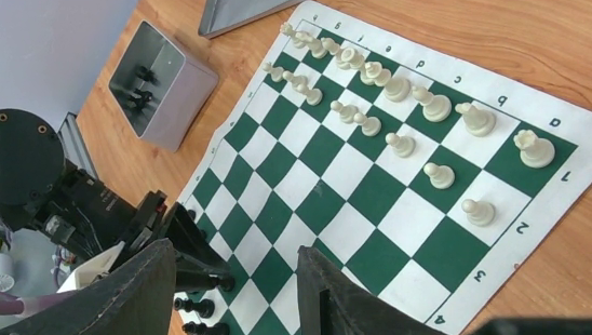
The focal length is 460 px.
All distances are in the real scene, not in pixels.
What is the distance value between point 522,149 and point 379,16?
0.195 metres

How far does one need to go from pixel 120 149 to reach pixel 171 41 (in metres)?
0.180

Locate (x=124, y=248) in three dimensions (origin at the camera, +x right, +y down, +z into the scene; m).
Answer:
(-0.121, 0.056, 0.314)

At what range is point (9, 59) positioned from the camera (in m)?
0.792

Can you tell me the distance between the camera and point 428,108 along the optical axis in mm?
340

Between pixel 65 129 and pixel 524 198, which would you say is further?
pixel 65 129

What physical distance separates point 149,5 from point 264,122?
0.448 meters

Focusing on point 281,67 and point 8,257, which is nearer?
point 281,67

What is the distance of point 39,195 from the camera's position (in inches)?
10.07

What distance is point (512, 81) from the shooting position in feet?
1.040

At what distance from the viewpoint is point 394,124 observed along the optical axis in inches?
14.47

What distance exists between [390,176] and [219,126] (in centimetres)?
23.9

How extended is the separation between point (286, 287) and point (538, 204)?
19.6 centimetres

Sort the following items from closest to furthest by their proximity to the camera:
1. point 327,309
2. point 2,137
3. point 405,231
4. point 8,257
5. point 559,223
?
point 327,309
point 2,137
point 559,223
point 405,231
point 8,257

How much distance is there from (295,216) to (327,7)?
211mm

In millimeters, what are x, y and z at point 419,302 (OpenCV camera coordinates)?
(80, 88, 306)

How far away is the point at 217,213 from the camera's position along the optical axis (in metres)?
0.477

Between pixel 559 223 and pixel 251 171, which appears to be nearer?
pixel 559 223

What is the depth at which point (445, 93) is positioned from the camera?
13.67 inches

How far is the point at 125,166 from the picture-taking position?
0.659 metres

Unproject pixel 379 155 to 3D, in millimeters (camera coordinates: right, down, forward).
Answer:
(64, -9, 367)

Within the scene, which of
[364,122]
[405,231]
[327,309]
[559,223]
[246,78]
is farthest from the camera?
[246,78]

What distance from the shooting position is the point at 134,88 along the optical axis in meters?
0.689
